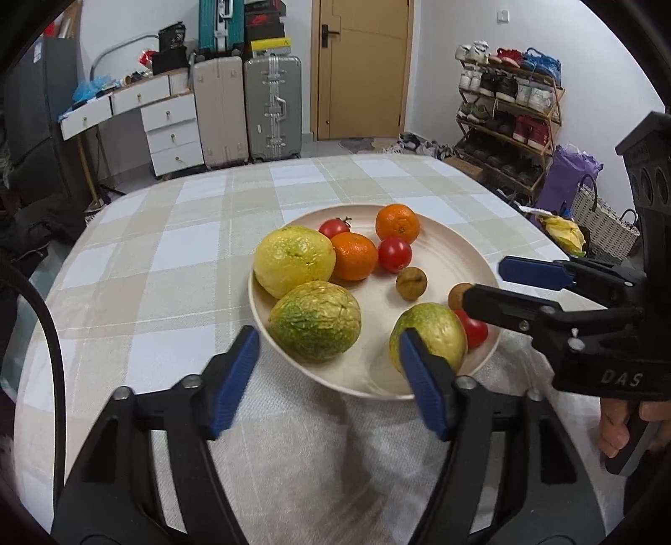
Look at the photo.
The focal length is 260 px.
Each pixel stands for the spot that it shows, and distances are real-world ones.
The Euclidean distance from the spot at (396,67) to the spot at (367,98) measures 47.2 cm.
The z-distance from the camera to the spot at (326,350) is 12.9 cm.
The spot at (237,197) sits 32.3 cm from the camera.
